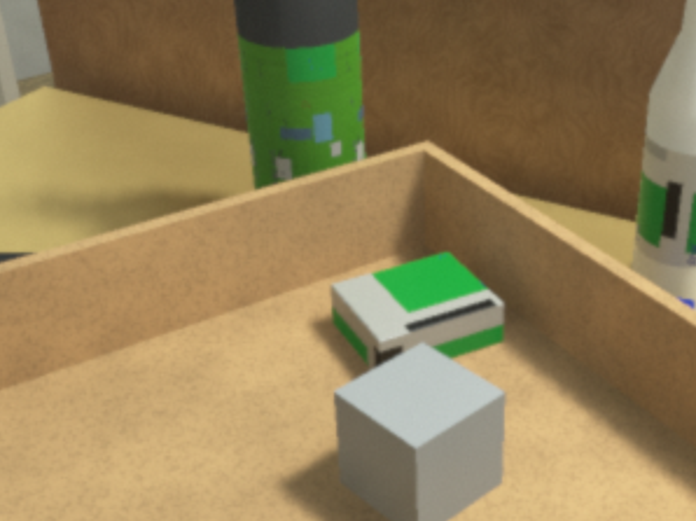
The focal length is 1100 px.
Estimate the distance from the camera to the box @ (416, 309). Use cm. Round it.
It's about 64 cm away.

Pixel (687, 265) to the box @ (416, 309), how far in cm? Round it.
17 cm or so.

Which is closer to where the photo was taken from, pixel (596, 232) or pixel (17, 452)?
Closer: pixel (17, 452)

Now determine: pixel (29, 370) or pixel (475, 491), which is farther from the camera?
I think pixel (29, 370).

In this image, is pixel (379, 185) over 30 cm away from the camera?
yep

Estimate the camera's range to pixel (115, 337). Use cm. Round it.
The camera is 67 cm from pixel (115, 337).

